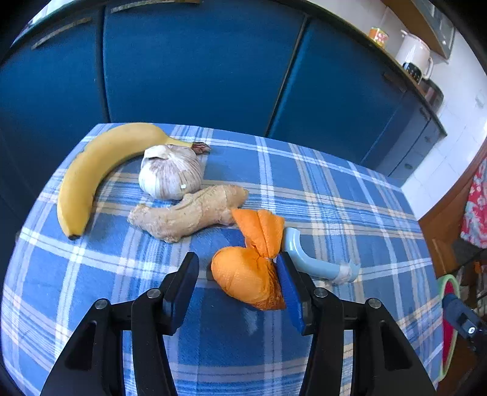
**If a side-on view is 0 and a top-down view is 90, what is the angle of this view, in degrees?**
Approximately 50 deg

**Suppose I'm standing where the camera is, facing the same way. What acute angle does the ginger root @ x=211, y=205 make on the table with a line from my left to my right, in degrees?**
Approximately 24 deg

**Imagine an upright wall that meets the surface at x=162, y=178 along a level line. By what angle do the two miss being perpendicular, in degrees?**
Approximately 39 deg

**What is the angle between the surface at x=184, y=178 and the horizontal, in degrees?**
Approximately 48 deg

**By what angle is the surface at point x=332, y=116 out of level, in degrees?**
Approximately 90 deg

